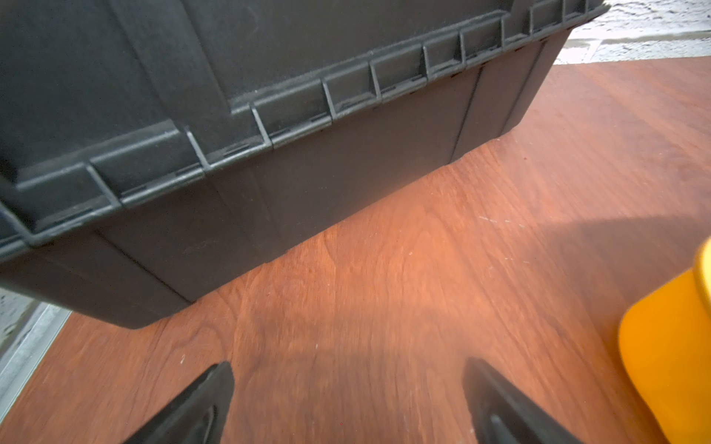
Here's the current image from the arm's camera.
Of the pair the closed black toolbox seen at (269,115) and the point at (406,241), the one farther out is the point at (406,241).
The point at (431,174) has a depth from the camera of 9 inches.
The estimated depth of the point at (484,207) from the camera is 8 inches.
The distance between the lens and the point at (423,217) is 8 inches.
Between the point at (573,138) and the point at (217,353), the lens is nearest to the point at (217,353).
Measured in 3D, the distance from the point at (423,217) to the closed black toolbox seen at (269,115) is 6 inches.
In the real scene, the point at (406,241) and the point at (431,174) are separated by 3 inches, point to point.
